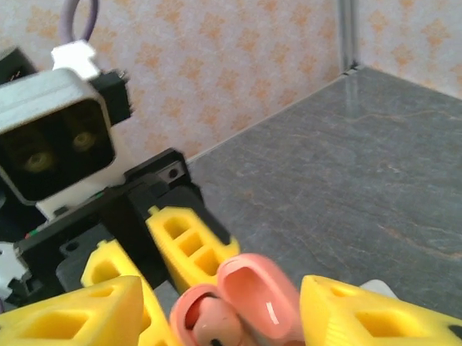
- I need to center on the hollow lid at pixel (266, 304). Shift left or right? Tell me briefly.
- Should be right.
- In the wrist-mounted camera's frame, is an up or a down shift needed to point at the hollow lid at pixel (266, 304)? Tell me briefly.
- Direction: down.
